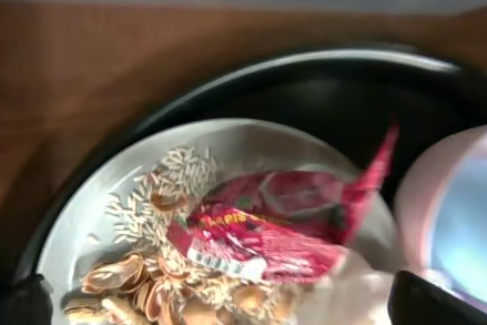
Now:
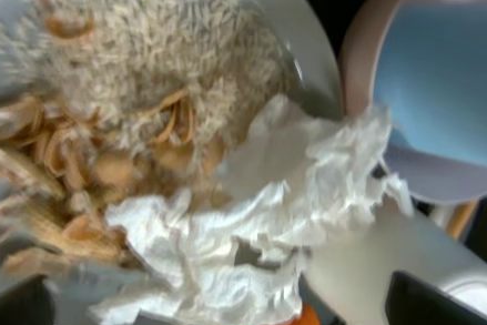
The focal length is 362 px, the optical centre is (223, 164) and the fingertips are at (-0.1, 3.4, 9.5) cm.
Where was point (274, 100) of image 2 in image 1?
[337, 254]
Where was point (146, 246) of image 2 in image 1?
out of view
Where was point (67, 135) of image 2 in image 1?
[161, 286]
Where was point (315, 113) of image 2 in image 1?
[376, 266]
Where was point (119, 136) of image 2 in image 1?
[204, 290]
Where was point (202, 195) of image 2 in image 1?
out of view
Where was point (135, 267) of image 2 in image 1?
out of view
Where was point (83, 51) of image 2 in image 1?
[177, 218]
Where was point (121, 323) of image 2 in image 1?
out of view
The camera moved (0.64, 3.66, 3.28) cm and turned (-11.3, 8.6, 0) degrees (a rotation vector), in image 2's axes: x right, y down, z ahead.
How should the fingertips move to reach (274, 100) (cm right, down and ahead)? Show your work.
Match in image 1: (337, 254)
Lens distortion: small
Without the rotation = (337, 254) rotated by (11.3, -8.6, 0) degrees = (277, 179)
Disparity in y = 179 - 100 = 79 px
Pixels from centre = 179 - 164 = 15 px
Depth = (focal length * move down - pixels from centre * move ahead) / disparity = (362 * 3.66 - 15 * 3.28) / 79 = (1324.92 - 49.2) / 79 = 1275.72 / 79 = 16.1 cm
Right of the camera = (x - centre x) * depth / focal length = (274 - 223) * 16.1 / 362 = 2.3 cm
Down from the camera = (y - centre y) * depth / focal length = (100 - 164) * 16.1 / 362 = -2.8 cm
From the fingertips = (right, down, depth) - fingertips = (2.3, -2.8, 16.1) - (-0.1, 3.4, 9.5) = (2.4, -6.2, 6.6) cm
Between the fingers? no
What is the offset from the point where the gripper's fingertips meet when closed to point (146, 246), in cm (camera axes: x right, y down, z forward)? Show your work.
Match in image 1: out of view, so can't triangulate
Estimated depth ~ 15.2 cm
Right of the camera = (x - centre x) * depth / focal length = (146 - 223) * 15.2 / 362 = -3.2 cm
Down from the camera = (y - centre y) * depth / focal length = (246 - 164) * 15.2 / 362 = 3.4 cm
From the fingertips = (right, down, depth) - fingertips = (-3.2, 3.4, 15.2) - (-0.1, 3.4, 9.5) = (-3.1, 0.0, 5.7) cm
Between the fingers? no
